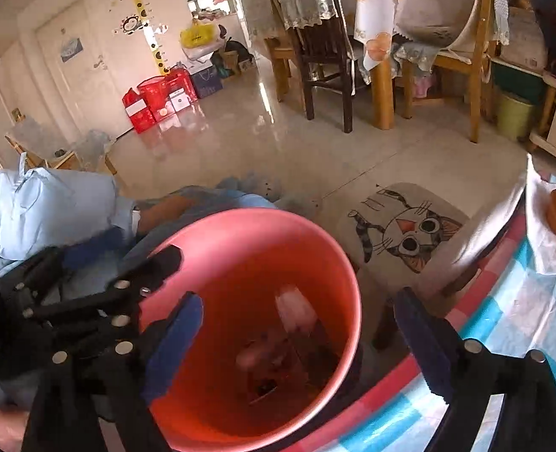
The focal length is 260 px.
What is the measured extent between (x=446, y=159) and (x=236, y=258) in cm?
106.5

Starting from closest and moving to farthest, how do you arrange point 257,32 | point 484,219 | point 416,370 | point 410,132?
point 416,370
point 484,219
point 410,132
point 257,32

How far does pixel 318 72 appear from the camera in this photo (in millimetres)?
1290

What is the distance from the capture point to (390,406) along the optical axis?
0.446 feet

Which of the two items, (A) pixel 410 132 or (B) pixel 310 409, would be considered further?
(A) pixel 410 132

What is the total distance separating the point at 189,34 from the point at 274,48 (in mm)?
1442

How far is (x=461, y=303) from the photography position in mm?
175

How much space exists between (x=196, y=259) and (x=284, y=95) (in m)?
1.838

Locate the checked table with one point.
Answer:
(513, 326)

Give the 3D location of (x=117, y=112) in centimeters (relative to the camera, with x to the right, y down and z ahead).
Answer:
(-186.7, -127.5, 236.8)

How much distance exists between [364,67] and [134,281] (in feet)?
3.985

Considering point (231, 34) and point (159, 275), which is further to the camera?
point (231, 34)

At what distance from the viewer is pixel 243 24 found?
8.892 ft

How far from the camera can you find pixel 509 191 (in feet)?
0.667

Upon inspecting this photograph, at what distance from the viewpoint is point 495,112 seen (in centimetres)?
96.2

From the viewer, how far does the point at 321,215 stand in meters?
0.920

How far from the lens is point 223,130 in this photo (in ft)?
5.551

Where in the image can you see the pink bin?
(216, 424)

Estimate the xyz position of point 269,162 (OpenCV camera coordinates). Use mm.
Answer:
(-41, -306, 1238)
